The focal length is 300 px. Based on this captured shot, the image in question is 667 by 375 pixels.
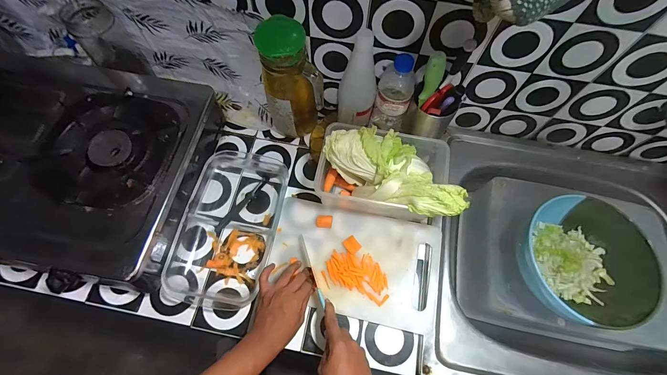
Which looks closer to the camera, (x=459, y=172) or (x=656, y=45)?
(x=656, y=45)

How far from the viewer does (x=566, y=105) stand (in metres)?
0.575

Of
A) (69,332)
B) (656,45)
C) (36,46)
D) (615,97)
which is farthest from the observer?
(69,332)

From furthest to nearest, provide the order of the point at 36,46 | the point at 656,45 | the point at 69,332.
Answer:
the point at 69,332
the point at 36,46
the point at 656,45

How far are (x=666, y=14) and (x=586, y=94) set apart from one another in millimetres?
150

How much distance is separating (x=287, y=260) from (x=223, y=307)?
5.47 inches

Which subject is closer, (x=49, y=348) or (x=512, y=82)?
(x=512, y=82)

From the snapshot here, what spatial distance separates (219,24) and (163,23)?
4.67 inches

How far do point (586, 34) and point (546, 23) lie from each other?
6.4 cm

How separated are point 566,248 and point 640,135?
1.020 ft

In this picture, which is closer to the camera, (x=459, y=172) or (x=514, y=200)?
(x=514, y=200)

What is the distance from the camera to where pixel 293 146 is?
678 millimetres

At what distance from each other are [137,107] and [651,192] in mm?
1042

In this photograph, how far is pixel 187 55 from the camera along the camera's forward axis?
0.648 m

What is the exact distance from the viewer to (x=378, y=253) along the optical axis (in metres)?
0.573

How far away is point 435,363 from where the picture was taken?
506 millimetres

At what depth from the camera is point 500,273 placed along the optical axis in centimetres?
54.1

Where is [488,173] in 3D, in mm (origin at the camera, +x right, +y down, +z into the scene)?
(339, -31, 663)

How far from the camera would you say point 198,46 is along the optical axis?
24.52 inches

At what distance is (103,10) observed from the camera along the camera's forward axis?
544mm

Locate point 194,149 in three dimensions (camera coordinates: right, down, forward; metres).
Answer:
(-0.255, -0.070, 0.557)

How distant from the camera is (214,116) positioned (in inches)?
24.65

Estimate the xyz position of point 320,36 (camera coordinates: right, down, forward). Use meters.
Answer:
(-0.023, -0.269, 0.542)
